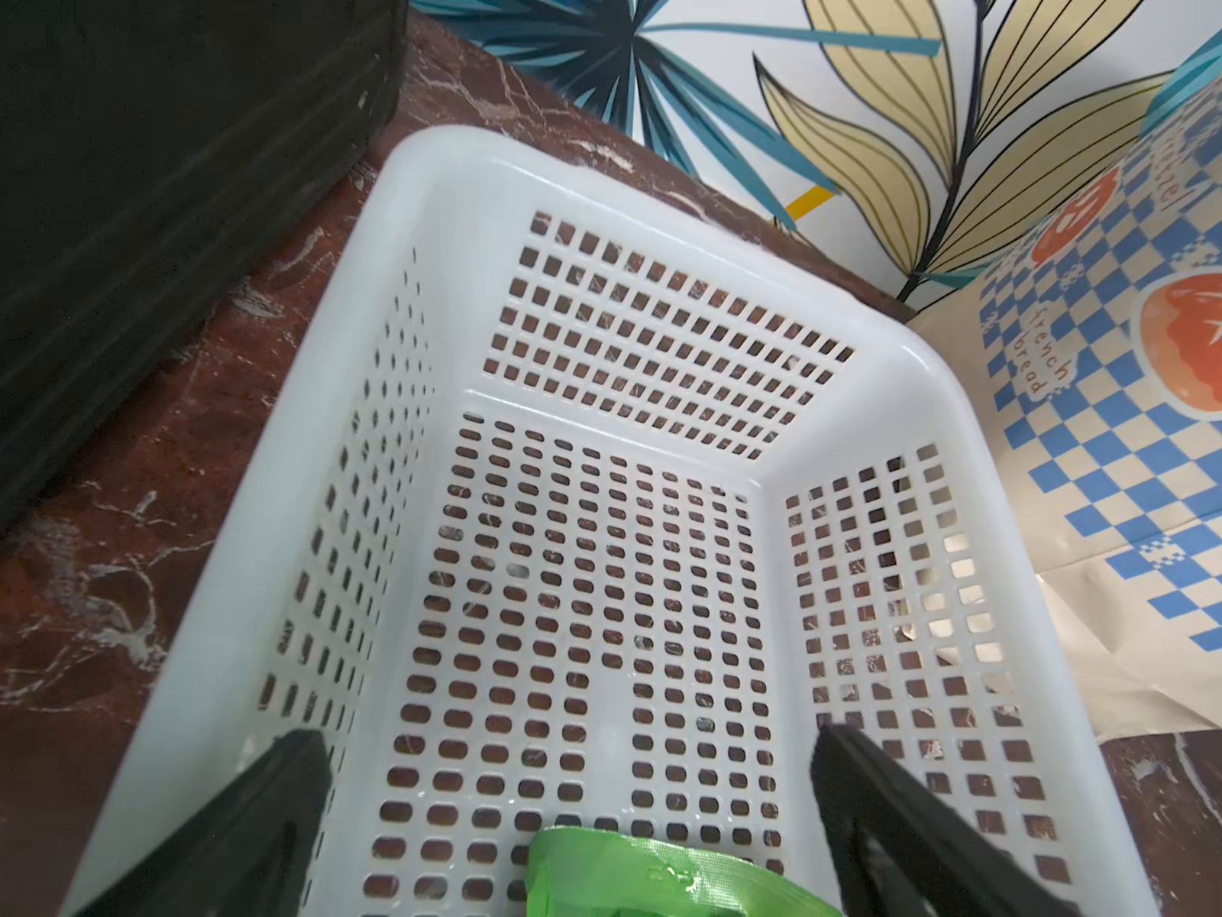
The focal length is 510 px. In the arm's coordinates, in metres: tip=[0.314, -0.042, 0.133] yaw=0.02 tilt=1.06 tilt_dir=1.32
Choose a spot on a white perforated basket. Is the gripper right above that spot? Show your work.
White perforated basket: pixel (619, 526)
Spot straight below the gripper: (435, 761)
Gap right in the picture ≈ 0.077 m
Gap up in the picture ≈ 0.096 m
Picture right, in the arm's axes = (cos(yaw), sin(yaw)) = (cos(0.02), sin(0.02)) = (1.000, 0.020)
Picture up, in the arm's axes = (-sin(yaw), cos(yaw)) = (-0.020, 1.000)
Move = gap right × picture right + gap up × picture up = 0.077 × (1.000, 0.020) + 0.096 × (-0.020, 1.000) = (0.075, 0.098) m
Target = tip + move = (0.314, -0.042) + (0.075, 0.098) = (0.389, 0.056) m
Length of the move = √(0.075² + 0.098²) = 0.123 m
Lined up (within 0.02 m)? 0.123 ≥ 0.02, so no
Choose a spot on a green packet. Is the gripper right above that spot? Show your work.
Green packet: pixel (598, 873)
Spot straight below the gripper: (435, 761)
Gap right in the picture ≈ 0.059 m
Gap up in the picture ≈ -0.032 m
Picture right, in the arm's axes = (cos(yaw), sin(yaw)) = (cos(0.02), sin(0.02)) = (1.000, 0.020)
Picture up, in the arm's axes = (-sin(yaw), cos(yaw)) = (-0.020, 1.000)
Move = gap right × picture right + gap up × picture up = 0.059 × (1.000, 0.020) + (-0.032) × (-0.020, 1.000) = (0.060, -0.031) m
Target = tip + move = (0.314, -0.042) + (0.060, -0.031) = (0.374, -0.073) m
Length of the move = √(0.060² + (-0.031)²) = 0.068 m
Lined up (within 0.02 m)? 0.068 ≥ 0.02, so no
